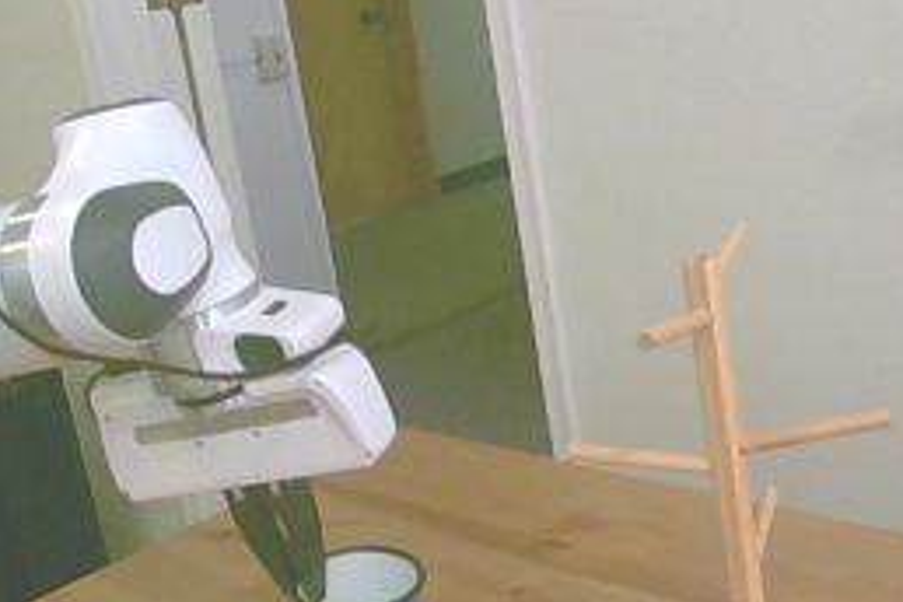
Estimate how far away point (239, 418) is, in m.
0.875
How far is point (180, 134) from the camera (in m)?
0.828
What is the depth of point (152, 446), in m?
0.899
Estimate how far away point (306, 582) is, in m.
0.914
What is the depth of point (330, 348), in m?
0.857
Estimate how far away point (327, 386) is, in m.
0.837
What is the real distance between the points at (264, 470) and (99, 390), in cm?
13.0
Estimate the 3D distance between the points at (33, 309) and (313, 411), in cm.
18.5
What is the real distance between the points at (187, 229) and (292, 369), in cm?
10.9
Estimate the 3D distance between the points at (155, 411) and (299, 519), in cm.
11.5
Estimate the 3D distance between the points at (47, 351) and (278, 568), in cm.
23.9
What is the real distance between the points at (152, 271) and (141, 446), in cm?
19.5
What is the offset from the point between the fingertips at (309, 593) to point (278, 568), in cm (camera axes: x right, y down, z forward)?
-1.8, -2.0, -1.4
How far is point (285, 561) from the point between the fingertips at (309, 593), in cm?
3.2
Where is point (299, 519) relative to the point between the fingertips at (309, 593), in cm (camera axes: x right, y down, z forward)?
0.0, -5.5, -3.1
